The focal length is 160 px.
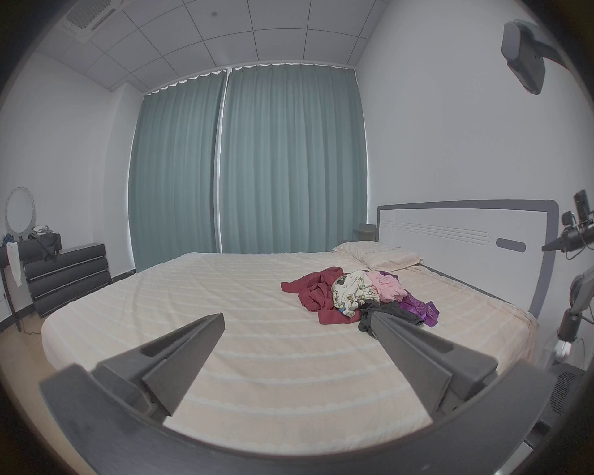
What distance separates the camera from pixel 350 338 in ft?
1.388

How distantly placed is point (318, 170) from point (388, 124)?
0.901 metres

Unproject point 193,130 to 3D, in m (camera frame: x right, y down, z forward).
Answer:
(-1.326, -1.373, 1.619)

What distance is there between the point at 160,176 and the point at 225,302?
214.9cm

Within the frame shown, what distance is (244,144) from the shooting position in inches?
66.63

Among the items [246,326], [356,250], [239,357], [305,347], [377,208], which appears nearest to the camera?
[239,357]

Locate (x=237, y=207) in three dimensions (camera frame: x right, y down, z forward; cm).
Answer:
(-68.3, -34.6, 179.4)

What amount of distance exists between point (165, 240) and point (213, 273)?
150.0cm

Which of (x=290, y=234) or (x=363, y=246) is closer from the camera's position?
(x=363, y=246)

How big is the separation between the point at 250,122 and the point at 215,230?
1379 mm

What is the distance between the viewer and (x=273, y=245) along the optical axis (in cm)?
187.5

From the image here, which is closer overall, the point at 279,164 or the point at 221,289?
the point at 221,289

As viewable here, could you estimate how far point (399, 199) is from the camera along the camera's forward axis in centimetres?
122.2

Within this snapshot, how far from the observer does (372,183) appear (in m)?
1.679

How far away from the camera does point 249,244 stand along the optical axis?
73.26 inches

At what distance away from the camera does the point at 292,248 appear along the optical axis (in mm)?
1891

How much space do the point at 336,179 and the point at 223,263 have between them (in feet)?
4.939

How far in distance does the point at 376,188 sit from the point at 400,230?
654 millimetres

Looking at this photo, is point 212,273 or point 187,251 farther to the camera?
point 187,251

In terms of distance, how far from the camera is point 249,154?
5.625 feet

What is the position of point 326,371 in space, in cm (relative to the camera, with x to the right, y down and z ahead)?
(7.4, 32.3, 31.1)

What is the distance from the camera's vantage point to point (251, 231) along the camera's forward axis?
6.043ft

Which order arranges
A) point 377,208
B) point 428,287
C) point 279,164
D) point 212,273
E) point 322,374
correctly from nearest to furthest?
point 322,374
point 428,287
point 212,273
point 377,208
point 279,164
